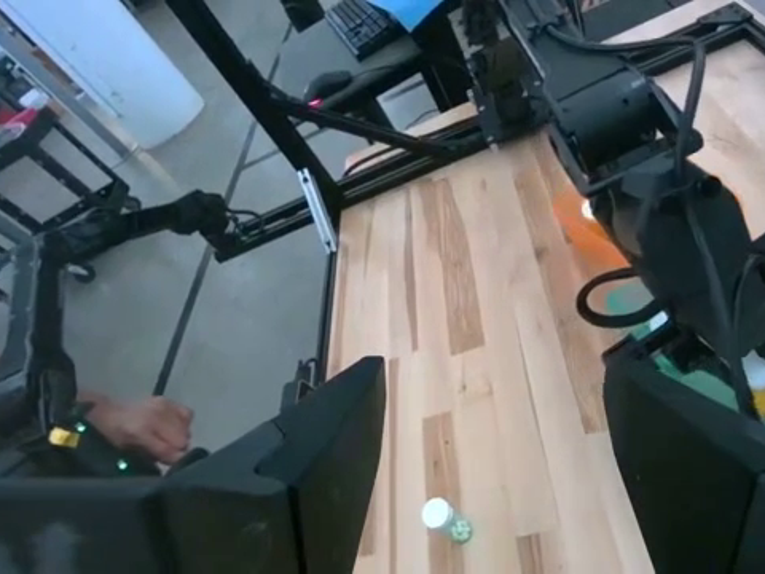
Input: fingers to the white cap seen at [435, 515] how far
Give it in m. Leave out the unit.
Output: 0.397
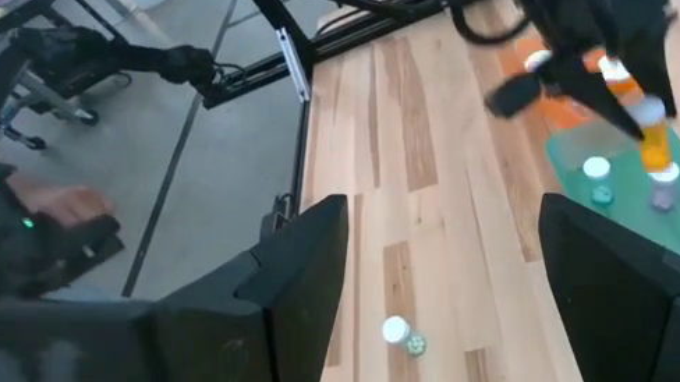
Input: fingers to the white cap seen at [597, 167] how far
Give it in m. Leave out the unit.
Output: 0.433
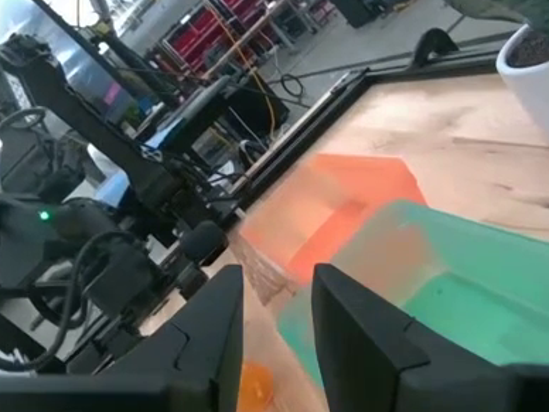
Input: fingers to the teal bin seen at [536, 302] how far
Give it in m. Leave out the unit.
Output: 0.228
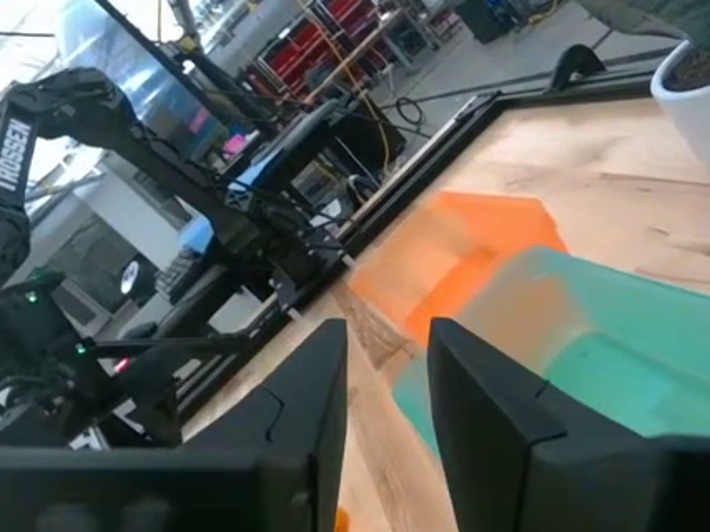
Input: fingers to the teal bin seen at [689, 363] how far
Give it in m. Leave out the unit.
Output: 0.231
